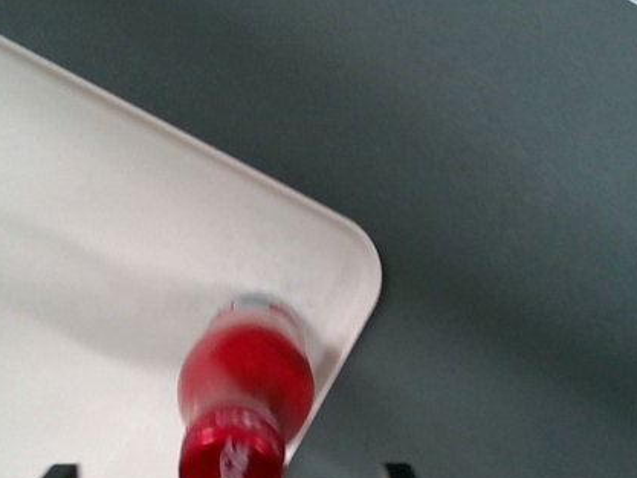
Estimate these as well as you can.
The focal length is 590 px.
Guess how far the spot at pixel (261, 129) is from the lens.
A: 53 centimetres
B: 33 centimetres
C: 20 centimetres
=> B: 33 centimetres
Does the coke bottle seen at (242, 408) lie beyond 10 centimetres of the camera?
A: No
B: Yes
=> B: Yes
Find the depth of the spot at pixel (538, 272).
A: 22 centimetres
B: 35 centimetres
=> B: 35 centimetres
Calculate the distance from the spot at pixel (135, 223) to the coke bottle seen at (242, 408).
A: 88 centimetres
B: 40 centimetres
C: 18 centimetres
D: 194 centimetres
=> C: 18 centimetres
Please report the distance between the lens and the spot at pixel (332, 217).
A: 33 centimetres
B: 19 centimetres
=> A: 33 centimetres
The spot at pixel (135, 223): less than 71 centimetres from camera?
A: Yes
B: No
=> A: Yes
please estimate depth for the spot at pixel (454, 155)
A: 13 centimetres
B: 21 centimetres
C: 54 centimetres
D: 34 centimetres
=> D: 34 centimetres
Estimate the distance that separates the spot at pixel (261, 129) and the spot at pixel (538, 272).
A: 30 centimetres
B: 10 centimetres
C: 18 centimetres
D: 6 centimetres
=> C: 18 centimetres
